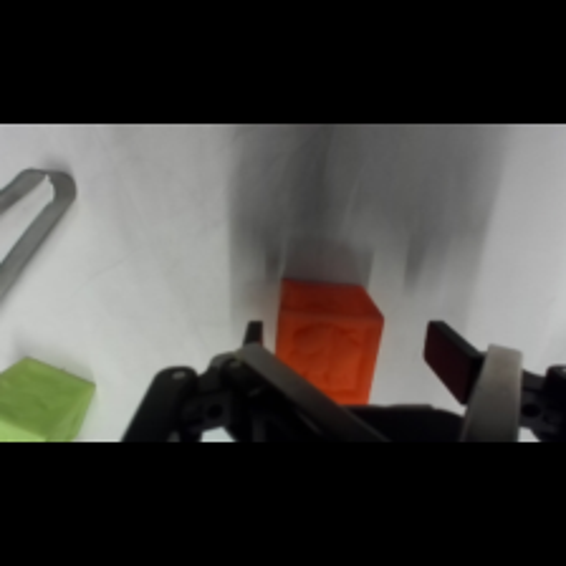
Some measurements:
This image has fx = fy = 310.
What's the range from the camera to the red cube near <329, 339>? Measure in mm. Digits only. 158
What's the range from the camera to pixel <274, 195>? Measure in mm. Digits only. 186
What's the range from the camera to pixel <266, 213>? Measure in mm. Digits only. 189
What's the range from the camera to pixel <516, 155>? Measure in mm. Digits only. 176
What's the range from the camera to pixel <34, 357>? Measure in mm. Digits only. 223
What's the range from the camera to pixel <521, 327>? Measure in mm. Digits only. 206
